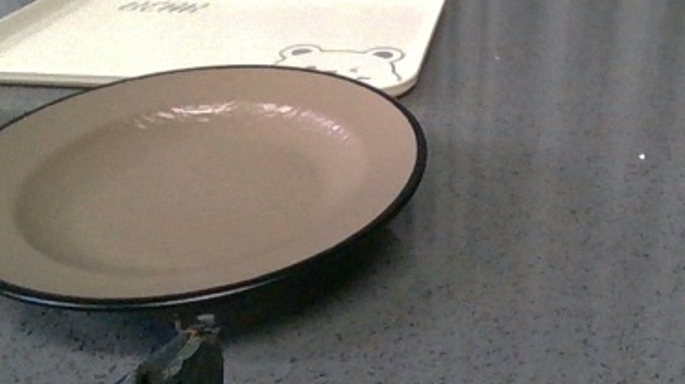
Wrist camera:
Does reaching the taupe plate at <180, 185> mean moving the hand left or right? left
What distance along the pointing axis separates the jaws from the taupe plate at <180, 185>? 26.1 cm
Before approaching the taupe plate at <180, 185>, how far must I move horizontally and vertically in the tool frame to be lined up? left 15.0 cm; down 12.6 cm
